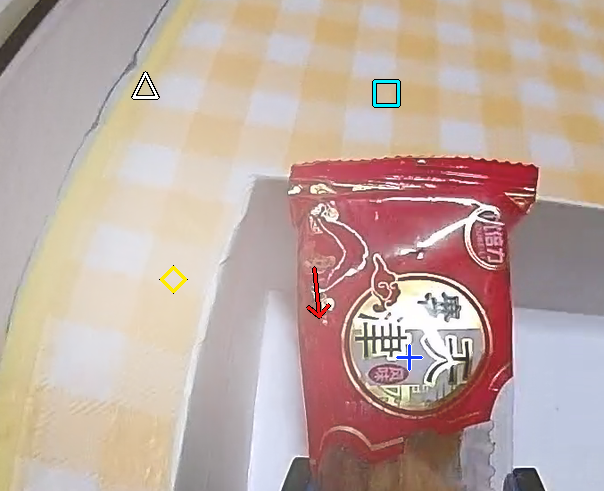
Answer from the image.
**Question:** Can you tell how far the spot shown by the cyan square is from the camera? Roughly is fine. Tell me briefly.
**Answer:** 214mm from the camera.

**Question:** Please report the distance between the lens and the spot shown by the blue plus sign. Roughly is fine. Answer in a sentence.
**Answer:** That's 102mm.

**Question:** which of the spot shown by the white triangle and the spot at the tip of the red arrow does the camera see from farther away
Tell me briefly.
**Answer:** Farther: the spot shown by the white triangle

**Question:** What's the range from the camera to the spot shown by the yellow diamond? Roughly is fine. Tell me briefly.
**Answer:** Looks like 160mm.

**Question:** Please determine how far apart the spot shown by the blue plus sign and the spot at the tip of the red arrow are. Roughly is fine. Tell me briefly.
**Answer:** About 19mm.

